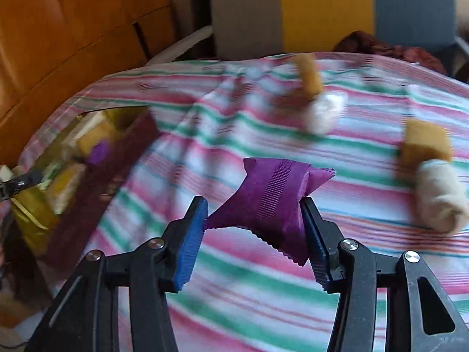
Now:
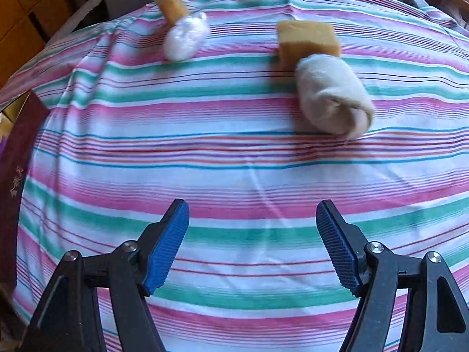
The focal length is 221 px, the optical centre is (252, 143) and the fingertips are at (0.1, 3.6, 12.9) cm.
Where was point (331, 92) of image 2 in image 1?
[447, 199]
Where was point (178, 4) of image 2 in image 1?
[316, 76]
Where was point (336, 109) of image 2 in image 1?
[447, 213]
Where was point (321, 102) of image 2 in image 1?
[438, 206]
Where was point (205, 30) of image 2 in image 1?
[340, 110]
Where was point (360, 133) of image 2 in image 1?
[455, 232]
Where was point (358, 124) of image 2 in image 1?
[457, 226]
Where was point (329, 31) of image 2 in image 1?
[444, 137]
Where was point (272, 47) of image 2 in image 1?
[396, 140]
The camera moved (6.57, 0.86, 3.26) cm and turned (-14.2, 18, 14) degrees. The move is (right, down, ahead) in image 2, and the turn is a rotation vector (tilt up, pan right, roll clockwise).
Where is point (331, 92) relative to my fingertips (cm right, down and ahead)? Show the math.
Same point in image 1: (447, 199)
Lens distortion: too large to triangulate
Estimated depth ≈ 14.6 cm
Right of the camera ≈ 5.6 cm
Down from the camera ≈ -3.6 cm
From the fingertips = (right, down, depth) - fingertips = (5.6, -3.6, 14.6) - (0.1, 3.6, 12.9) = (5.5, -7.2, 1.7) cm
Between the fingers? no
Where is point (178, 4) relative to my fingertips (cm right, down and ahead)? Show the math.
Same point in image 1: (316, 76)
Lens distortion: too large to triangulate
Estimated depth ≈ 22.7 cm
Right of the camera ≈ -9.4 cm
Down from the camera ≈ -17.6 cm
From the fingertips = (right, down, depth) - fingertips = (-9.4, -17.6, 22.7) - (0.1, 3.6, 12.9) = (-9.5, -21.2, 9.8) cm
Between the fingers? no
